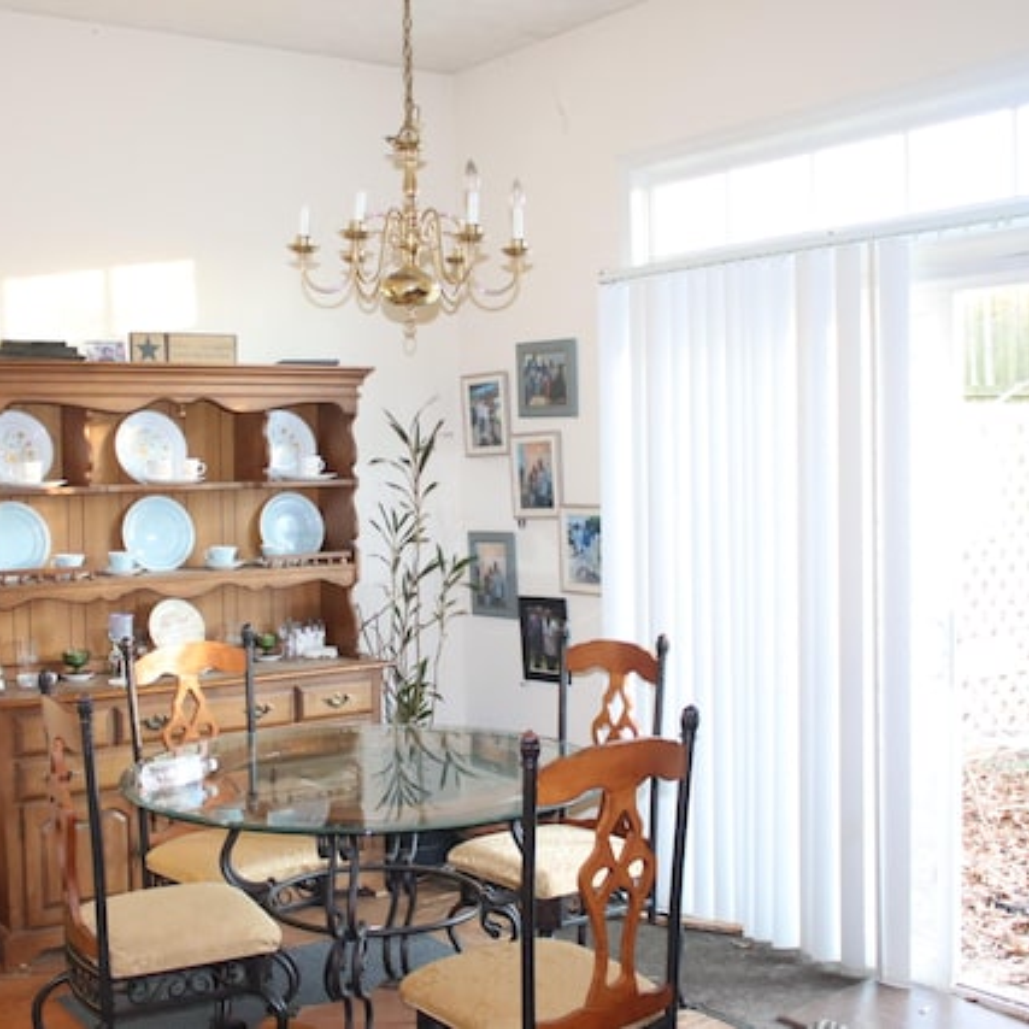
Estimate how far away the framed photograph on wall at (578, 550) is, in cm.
520.3
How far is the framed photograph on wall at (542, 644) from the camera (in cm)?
541.4
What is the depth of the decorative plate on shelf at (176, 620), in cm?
510.2
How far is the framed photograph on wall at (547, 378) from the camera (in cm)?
534.0
